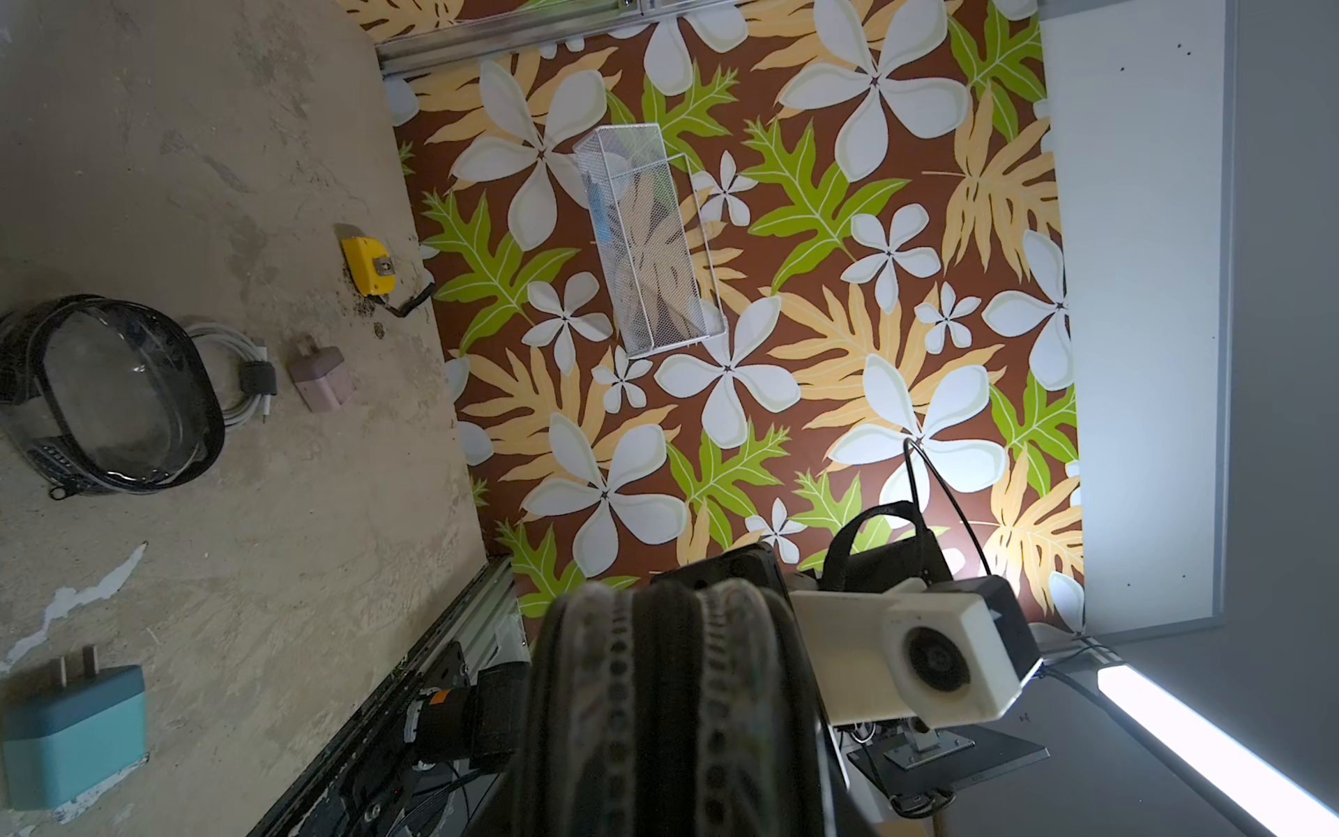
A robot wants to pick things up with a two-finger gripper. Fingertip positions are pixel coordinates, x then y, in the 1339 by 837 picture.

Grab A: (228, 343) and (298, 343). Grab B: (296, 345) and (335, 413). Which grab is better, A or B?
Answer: B

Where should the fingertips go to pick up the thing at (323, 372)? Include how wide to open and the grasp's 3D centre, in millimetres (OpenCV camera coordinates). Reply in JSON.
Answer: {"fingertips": [[282, 359], [333, 417]], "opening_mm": 66, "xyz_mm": [-320, -20, 422]}

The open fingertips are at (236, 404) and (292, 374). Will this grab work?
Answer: No

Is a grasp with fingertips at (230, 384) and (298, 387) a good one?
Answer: No

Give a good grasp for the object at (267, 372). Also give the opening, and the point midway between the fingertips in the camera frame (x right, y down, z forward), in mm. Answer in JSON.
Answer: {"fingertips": [[218, 400], [278, 370]], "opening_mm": 61, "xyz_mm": [-326, -22, 369]}

